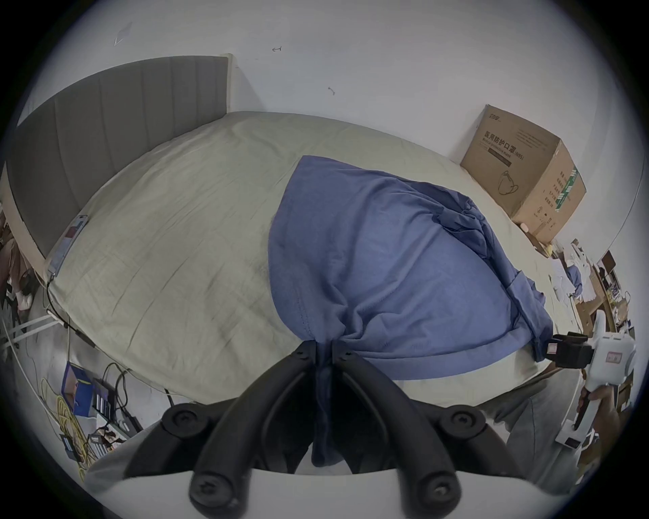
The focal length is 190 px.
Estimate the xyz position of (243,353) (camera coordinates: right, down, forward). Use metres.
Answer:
(-0.071, 0.082, 0.147)

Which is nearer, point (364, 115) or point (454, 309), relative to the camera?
point (454, 309)

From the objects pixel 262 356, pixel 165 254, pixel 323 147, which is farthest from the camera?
pixel 323 147

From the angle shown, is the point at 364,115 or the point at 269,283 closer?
the point at 269,283

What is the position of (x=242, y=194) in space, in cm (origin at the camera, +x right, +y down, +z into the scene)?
(-13.6, -11.0, 29.0)

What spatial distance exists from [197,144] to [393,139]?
0.88 meters

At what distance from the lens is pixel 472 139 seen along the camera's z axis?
2.751ft

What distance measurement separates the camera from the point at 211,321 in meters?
0.16

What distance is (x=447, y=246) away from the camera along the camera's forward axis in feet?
0.92

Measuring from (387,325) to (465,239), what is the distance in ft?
0.84

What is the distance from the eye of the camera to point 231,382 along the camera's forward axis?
128 mm

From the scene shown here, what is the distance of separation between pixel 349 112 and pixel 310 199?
951 mm

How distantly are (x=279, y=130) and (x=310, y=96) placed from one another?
0.51 metres

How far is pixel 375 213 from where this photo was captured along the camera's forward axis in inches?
11.64

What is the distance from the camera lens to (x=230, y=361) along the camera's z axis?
0.457 feet

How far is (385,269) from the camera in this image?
0.737ft

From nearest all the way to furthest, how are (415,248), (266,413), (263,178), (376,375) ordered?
(266,413) → (376,375) → (415,248) → (263,178)

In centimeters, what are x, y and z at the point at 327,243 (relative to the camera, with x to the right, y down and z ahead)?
(0.4, -2.0, 23.6)

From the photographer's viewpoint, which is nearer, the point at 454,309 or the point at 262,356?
the point at 262,356

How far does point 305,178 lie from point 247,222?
0.15m

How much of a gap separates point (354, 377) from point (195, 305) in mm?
170

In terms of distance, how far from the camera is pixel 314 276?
0.20 m

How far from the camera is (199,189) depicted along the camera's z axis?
11.16 inches
